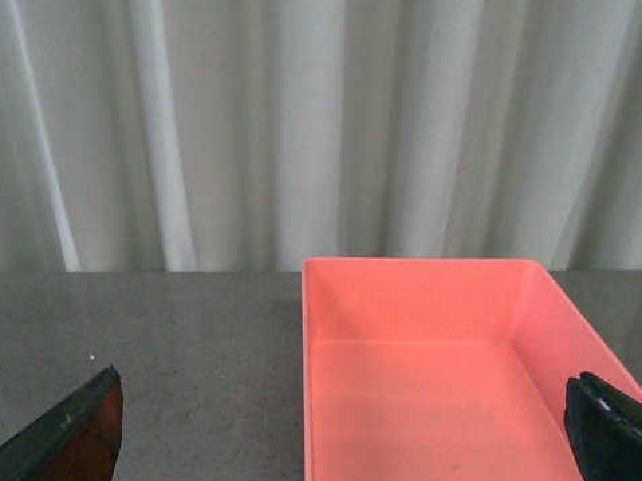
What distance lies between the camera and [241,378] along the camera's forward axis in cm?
53.7

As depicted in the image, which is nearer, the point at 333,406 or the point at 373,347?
the point at 333,406

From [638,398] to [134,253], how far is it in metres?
0.63

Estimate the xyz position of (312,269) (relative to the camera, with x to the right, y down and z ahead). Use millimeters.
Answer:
(-9, 31, 556)

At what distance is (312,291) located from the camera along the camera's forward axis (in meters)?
0.56

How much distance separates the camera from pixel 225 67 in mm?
627

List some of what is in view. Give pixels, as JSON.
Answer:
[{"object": "bin", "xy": [420, 265]}]

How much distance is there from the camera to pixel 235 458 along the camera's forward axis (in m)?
0.45

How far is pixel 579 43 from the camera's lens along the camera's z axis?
60.5cm

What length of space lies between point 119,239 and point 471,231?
48.8cm

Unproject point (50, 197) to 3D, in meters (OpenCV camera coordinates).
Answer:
(-0.358, -0.057, 0.688)

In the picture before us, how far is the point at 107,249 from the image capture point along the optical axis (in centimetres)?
73.5

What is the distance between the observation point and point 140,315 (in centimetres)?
63.3

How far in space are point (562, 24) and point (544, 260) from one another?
0.29 metres

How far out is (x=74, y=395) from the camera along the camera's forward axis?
0.09 metres

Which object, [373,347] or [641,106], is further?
[641,106]

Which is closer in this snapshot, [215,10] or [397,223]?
[215,10]
